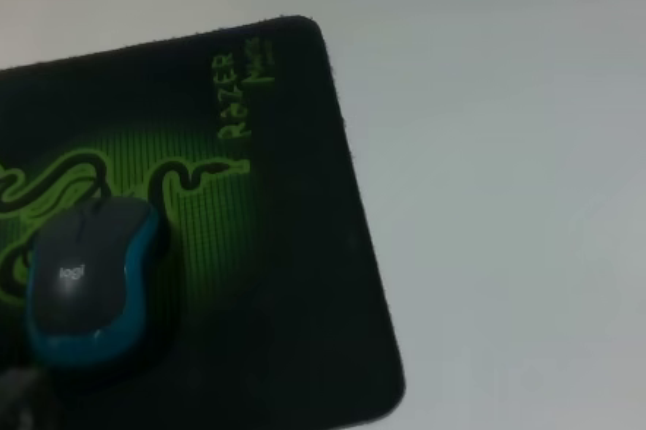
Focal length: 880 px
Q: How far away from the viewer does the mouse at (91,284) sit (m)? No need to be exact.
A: 0.39 m.
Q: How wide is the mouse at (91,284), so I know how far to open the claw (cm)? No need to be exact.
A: 5 cm.
